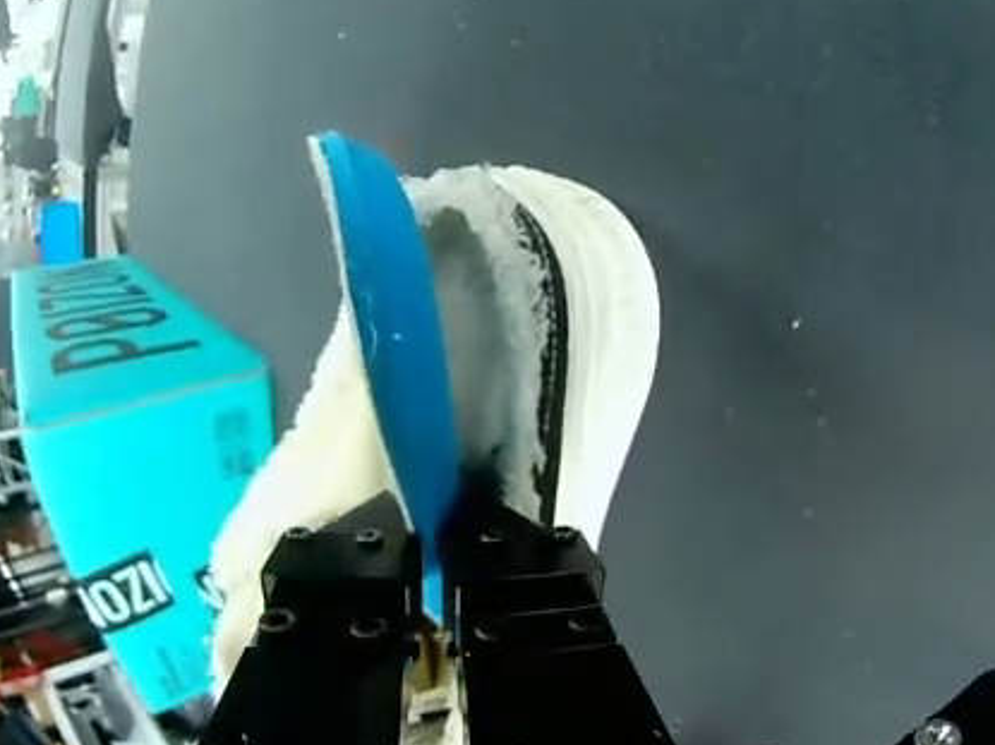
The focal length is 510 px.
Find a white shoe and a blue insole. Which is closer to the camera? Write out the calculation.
White shoe: pixel (571, 331), depth ~ 11.7 cm
Blue insole: pixel (375, 317), depth ~ 9.6 cm
Compare the depths: 9.6 < 11.7
Closer: blue insole
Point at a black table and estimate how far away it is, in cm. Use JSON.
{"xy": [797, 77], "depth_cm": 9.4}
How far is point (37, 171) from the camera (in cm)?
332.4
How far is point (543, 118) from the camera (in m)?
0.15
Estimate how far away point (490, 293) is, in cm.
12.1
